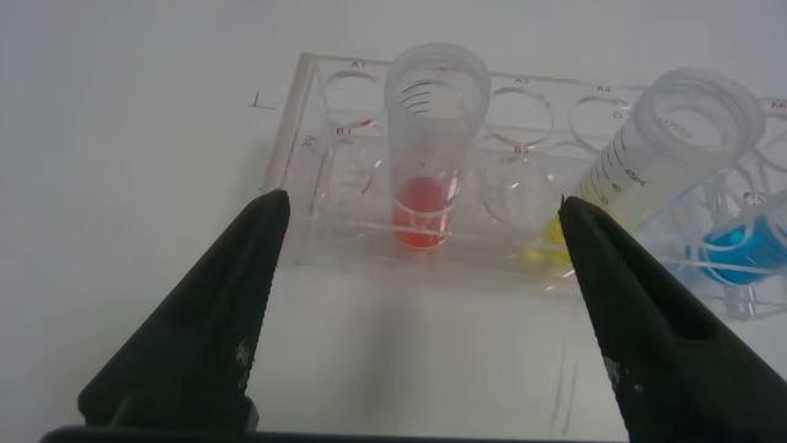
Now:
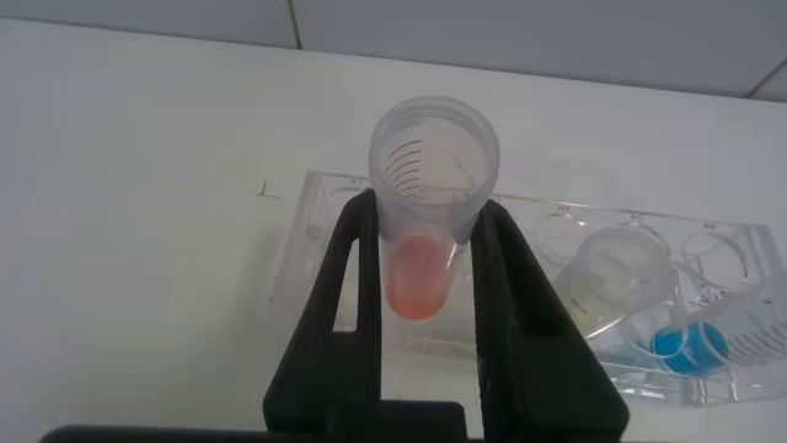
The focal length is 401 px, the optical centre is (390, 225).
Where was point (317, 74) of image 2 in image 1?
out of view
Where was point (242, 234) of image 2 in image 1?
[234, 150]
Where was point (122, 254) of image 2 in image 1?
[103, 174]
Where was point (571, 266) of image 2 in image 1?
[625, 132]
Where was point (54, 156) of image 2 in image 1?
[22, 74]
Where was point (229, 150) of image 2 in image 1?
[216, 62]
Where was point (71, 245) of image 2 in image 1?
[48, 167]
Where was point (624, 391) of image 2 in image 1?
hidden
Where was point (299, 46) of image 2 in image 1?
out of view
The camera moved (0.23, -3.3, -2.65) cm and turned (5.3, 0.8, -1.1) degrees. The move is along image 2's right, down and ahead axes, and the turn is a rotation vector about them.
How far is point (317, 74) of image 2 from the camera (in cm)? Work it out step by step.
Match in image 1: out of view, so can't triangulate
Estimated depth: about 36.3 cm
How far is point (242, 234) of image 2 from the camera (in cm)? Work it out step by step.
Match in image 1: (234, 150)
Lens distortion: small
Corrected for the turn = (234, 150) rotated by (-5.3, -0.8, 1.1) degrees = (231, 185)
Disparity in y = 185 - 234 = -49 px
Pixels from centre = 185 - 225 = -40 px
Depth = (focal length * move down - pixels from centre * move ahead) / disparity = (401 * (-3.3) - (-40) * (-2.65)) / (-49) = (-1323.3 - 106) / (-49) = -1429.3 / (-49) = 29.2 cm
